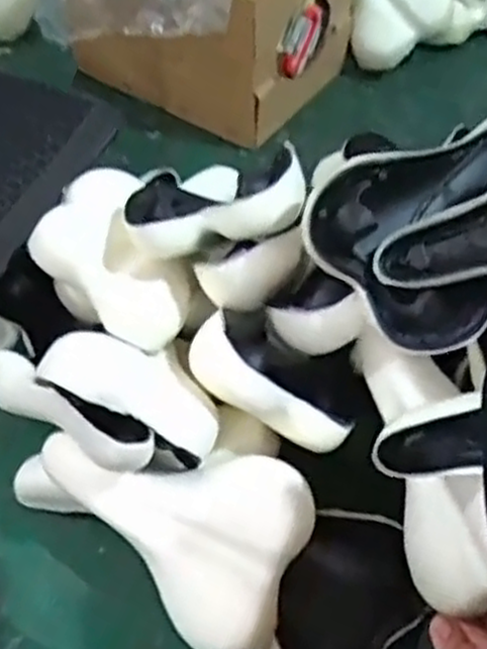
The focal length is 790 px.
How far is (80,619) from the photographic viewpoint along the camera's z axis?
725mm

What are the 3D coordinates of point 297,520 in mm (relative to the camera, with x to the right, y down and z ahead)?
(43, 156, 646)

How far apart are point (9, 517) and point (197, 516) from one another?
0.23 m

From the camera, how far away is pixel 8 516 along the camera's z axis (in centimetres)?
78.6

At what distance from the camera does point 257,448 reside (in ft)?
2.40

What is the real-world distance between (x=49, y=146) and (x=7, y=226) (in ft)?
0.37

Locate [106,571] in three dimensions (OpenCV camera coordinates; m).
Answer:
(-0.128, 0.229, 0.749)

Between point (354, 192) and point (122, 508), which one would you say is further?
point (122, 508)

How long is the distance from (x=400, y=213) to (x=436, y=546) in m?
0.28

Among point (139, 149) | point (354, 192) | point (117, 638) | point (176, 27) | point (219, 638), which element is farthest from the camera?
point (139, 149)

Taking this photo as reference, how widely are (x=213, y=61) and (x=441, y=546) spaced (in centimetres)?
62.5

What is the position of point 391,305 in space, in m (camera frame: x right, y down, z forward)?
(0.115, -0.015, 0.614)

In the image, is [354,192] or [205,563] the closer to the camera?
[354,192]

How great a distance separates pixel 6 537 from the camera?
0.77m

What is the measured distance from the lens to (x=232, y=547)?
0.65 metres

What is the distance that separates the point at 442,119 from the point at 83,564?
0.78m

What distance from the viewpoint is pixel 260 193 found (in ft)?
2.10

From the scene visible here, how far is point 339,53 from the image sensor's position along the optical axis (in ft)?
3.79

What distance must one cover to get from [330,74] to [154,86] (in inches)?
11.03

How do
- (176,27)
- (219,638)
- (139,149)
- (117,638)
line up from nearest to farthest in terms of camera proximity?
(219,638), (117,638), (176,27), (139,149)

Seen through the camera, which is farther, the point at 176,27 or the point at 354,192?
the point at 176,27

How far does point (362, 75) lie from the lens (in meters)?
1.17

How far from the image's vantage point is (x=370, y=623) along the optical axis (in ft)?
2.25
